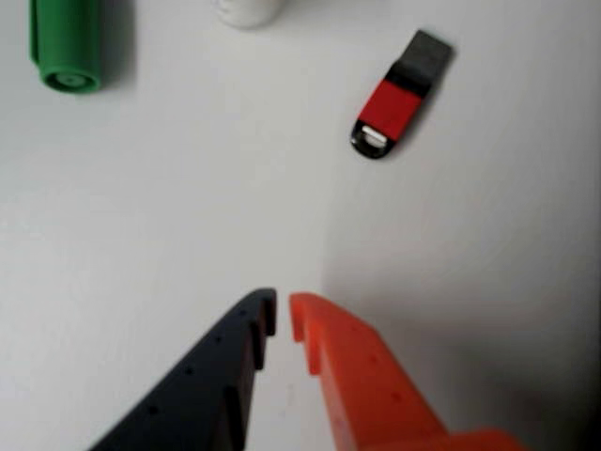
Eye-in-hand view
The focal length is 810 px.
For the log: distance between pixel (504,93) and pixel (404,280)?
A: 4 centimetres
B: 2 centimetres
C: 1 centimetre
A: 4 centimetres
Tell me how far into the scene pixel (436,122) sits, measured from the camera.
A: 8 centimetres
B: 16 centimetres
B: 16 centimetres
I need the actual distance from pixel (177,269) to pixel (436,122), not the on-screen one. Round it.
6 centimetres
Distance of pixel (525,277) relative to pixel (38,282)?
A: 9 centimetres
B: 17 centimetres
A: 9 centimetres
I want to know how far pixel (177,269) is from the camera.
A: 16 centimetres
B: 25 centimetres
C: 10 centimetres
D: 40 centimetres
A: 16 centimetres
Tell me the distance from the viewpoint to pixel (504,93).
A: 16 centimetres
B: 5 centimetres
C: 9 centimetres
D: 2 centimetres
A: 16 centimetres
Give me the range from the camera to pixel (38,282).
A: 16 centimetres
B: 35 centimetres
C: 166 centimetres
D: 76 centimetres
A: 16 centimetres
From the camera, how far is pixel (470,392)?
A: 59 centimetres
B: 116 centimetres
C: 30 centimetres
D: 16 centimetres
D: 16 centimetres
